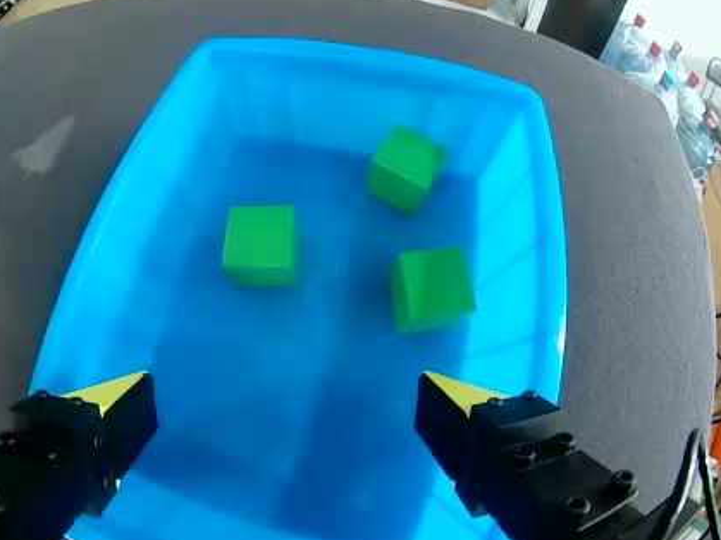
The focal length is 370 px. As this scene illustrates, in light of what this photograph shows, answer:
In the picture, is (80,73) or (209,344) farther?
(80,73)

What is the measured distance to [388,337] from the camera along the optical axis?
6.71 inches

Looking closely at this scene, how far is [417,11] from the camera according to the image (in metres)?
0.271

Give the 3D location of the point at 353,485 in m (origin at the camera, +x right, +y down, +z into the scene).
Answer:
(0.001, 0.099, 0.147)

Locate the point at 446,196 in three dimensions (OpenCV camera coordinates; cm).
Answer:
(4.9, -4.0, 19.7)

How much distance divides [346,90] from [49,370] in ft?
0.583

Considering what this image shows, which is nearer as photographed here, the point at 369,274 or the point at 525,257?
the point at 525,257

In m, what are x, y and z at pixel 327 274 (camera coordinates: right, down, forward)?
(-0.016, 0.002, 0.178)

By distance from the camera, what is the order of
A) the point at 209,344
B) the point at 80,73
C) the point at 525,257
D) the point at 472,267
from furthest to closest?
the point at 80,73
the point at 472,267
the point at 209,344
the point at 525,257

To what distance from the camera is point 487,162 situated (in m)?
0.183

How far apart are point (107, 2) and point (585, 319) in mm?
591

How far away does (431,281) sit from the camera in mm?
145

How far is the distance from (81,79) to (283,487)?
370mm

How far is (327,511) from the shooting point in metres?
0.141

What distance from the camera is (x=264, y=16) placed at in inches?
10.24

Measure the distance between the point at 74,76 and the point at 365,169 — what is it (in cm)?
30.7

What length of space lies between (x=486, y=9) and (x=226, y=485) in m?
1.662

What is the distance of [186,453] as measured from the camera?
14.4cm

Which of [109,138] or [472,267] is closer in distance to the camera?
[472,267]

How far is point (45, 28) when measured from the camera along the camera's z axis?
0.272m

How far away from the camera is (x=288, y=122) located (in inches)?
7.35

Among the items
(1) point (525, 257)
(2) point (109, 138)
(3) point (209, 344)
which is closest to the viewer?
(1) point (525, 257)

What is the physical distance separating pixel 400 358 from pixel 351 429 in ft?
0.130
